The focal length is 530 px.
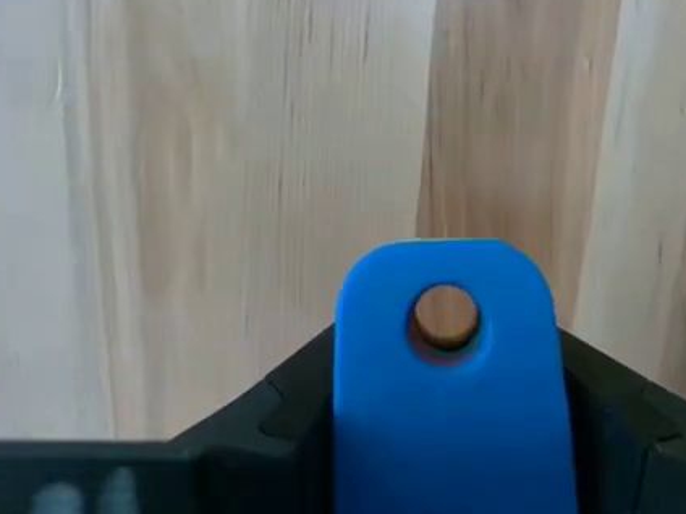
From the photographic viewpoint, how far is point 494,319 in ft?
0.23

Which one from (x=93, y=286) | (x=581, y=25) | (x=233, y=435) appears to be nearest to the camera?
(x=233, y=435)

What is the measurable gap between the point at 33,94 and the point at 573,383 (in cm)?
13.7

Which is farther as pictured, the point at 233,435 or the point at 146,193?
the point at 146,193

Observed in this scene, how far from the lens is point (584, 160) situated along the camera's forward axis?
126 millimetres

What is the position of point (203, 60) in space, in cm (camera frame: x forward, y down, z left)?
(12.9, -4.7, 3.3)

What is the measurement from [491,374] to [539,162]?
3.02 inches

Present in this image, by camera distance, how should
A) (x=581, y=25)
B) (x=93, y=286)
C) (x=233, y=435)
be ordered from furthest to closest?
(x=93, y=286) > (x=581, y=25) > (x=233, y=435)

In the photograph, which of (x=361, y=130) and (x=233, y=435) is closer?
(x=233, y=435)

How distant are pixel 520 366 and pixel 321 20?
0.312ft

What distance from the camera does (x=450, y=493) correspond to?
0.218ft

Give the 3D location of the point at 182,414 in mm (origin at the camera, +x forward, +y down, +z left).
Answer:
(148, 43, 43)

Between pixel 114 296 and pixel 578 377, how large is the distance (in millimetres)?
116

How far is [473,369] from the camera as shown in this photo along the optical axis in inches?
2.69

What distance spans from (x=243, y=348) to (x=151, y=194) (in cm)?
4.6

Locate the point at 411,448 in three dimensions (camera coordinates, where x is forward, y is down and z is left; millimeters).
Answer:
(68, 25, -9)

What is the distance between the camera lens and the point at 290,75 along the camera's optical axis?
0.13 metres

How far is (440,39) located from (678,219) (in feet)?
0.25

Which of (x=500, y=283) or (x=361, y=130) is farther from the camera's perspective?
(x=361, y=130)

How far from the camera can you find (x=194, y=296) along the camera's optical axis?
0.463 feet

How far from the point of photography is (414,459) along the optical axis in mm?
67

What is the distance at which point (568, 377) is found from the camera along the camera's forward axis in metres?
0.07

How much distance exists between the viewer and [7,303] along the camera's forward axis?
14.5cm
